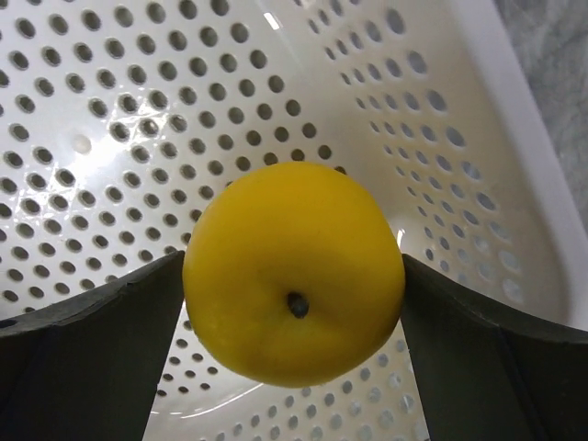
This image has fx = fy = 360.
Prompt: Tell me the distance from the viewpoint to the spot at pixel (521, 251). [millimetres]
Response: The spot at pixel (521, 251) is at a depth of 109 millimeters.

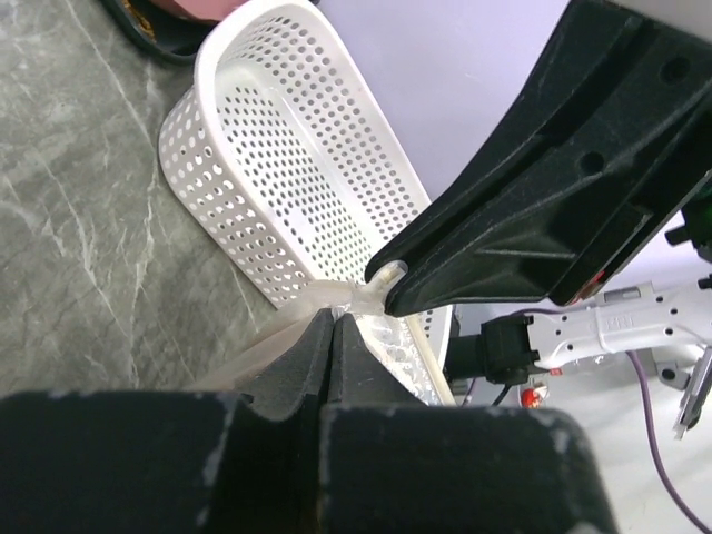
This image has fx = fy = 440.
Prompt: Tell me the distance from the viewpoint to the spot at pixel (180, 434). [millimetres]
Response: The spot at pixel (180, 434) is at a depth of 32 millimeters.

